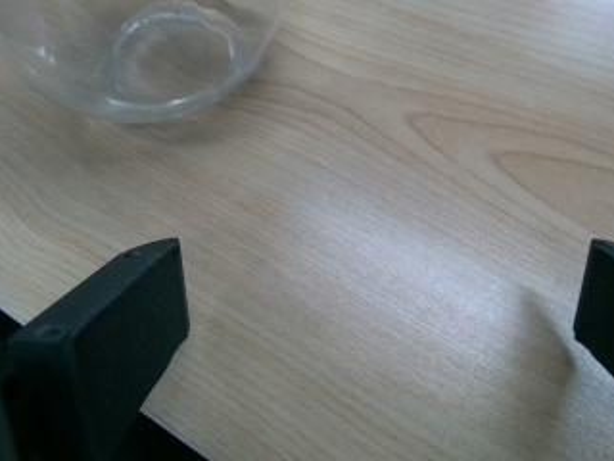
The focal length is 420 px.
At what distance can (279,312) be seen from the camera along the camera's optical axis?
4.28 inches

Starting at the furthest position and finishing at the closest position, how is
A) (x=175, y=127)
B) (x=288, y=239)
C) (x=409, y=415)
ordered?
(x=175, y=127) > (x=288, y=239) > (x=409, y=415)

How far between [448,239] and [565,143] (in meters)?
0.050

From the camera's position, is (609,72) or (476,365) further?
(609,72)

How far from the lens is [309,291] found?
0.110 meters

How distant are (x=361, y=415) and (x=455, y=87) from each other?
0.104 metres

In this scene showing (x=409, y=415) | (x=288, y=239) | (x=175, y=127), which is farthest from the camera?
(x=175, y=127)

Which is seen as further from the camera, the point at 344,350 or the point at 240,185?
the point at 240,185

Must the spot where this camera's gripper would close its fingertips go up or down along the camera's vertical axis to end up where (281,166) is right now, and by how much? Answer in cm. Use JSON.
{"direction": "up", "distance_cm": 2.6}

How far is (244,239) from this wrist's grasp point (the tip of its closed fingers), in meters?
0.037

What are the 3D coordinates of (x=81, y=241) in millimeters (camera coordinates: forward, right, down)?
(123, -63, 3)

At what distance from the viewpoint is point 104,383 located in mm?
64

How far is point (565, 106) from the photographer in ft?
0.415

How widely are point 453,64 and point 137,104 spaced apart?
10.6 centimetres

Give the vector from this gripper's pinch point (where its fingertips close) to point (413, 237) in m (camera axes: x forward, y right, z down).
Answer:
(0.002, 0.011, -0.005)

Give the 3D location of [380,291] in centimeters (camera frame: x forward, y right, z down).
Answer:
(10.8, 2.0, 1.6)

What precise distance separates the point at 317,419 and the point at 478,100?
107mm

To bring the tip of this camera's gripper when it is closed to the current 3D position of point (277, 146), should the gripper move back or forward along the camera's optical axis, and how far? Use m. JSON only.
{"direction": "forward", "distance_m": 0.019}

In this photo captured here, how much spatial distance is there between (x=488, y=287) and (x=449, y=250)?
0.045ft

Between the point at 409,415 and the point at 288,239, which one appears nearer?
the point at 409,415

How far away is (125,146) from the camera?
136mm

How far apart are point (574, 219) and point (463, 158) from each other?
0.036 meters

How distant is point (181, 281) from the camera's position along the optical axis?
86 millimetres

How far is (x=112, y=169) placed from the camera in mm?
133

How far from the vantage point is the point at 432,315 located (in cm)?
10.4

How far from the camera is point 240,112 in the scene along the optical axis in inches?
5.41

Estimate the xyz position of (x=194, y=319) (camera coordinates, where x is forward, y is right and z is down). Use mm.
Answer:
(110, -29, 23)
